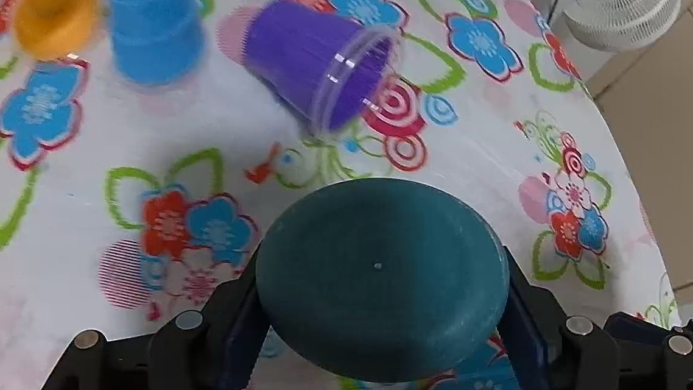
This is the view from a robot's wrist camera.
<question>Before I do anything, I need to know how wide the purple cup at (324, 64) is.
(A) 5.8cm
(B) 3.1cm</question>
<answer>A</answer>
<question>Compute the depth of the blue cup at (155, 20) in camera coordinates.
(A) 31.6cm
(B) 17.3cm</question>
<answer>B</answer>
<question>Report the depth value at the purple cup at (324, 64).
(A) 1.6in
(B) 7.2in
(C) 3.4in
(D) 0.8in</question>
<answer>B</answer>
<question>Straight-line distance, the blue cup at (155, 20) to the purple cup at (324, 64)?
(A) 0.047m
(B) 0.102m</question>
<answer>B</answer>
